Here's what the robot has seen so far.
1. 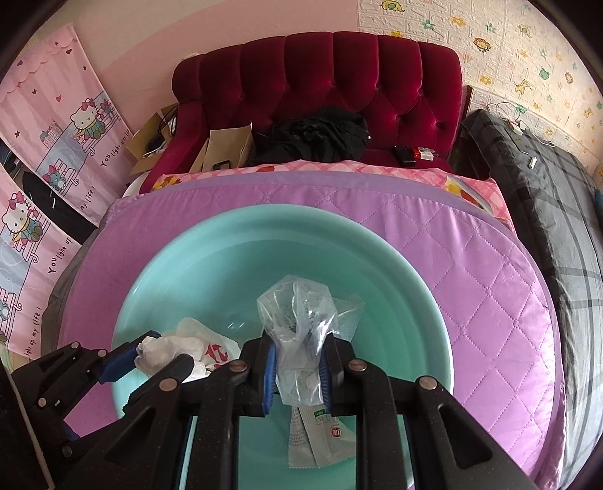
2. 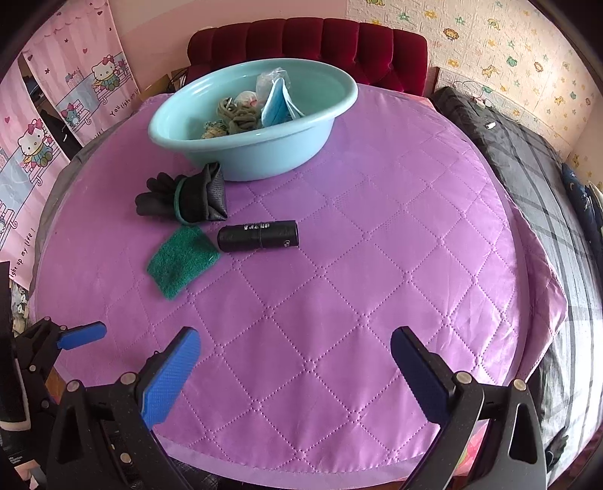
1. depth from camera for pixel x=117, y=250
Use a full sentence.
The distance between the camera and pixel x=117, y=250 comes out to 24.5 cm.
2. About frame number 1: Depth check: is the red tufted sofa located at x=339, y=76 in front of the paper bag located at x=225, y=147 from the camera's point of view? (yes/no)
Yes.
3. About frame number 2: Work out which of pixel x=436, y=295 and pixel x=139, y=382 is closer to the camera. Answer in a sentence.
Looking at pixel x=436, y=295 and pixel x=139, y=382, what sits nearer the lens is pixel x=139, y=382.
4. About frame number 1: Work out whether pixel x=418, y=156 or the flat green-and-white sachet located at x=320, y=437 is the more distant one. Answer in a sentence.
Comparing how far pixel x=418, y=156 and the flat green-and-white sachet located at x=320, y=437 are from the camera, the farther is pixel x=418, y=156.
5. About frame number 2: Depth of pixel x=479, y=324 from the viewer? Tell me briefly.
The range from the camera to pixel x=479, y=324 is 17.5 cm.
